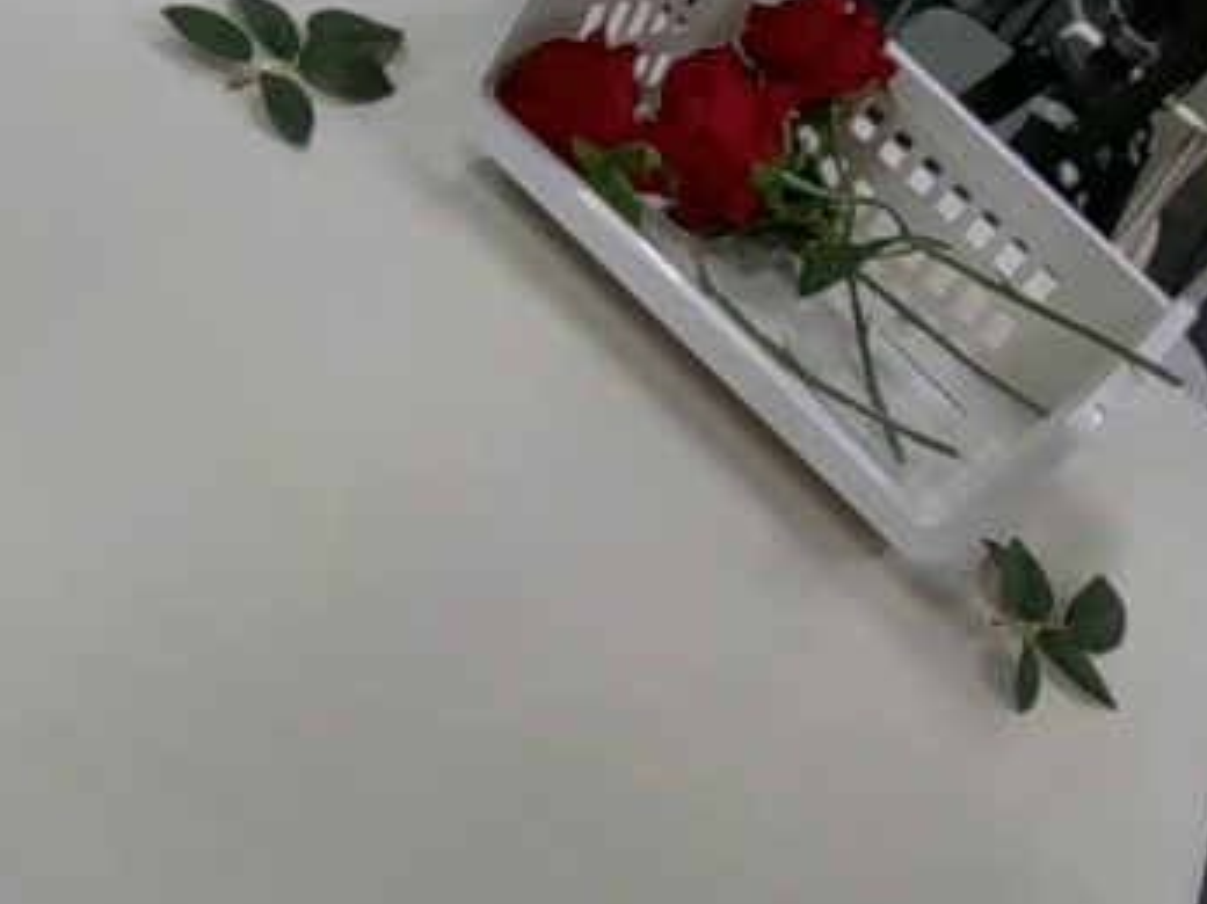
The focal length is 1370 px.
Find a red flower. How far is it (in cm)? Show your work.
Location: (714, 123)
Endpoints: (684, 224), (740, 56)
Span in the image = √((740 − 684)² + (224 − 56)²) = 177 px
Physical span ≈ 10.6 cm
Depth = focal length × physical span / span in the image = 1370 × 10.6 / 177 = 82.0 cm
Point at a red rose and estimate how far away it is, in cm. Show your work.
Location: (819, 46)
Endpoints: (760, 65), (877, 22)
Span in the image = √((877 − 760)² + (65 − 22)²) = 125 px
Physical span ≈ 7.0 cm
Depth = focal length × physical span / span in the image = 1370 × 7.0 / 125 = 76.7 cm
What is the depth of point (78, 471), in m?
0.48
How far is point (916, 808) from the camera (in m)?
0.61
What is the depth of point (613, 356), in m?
0.69
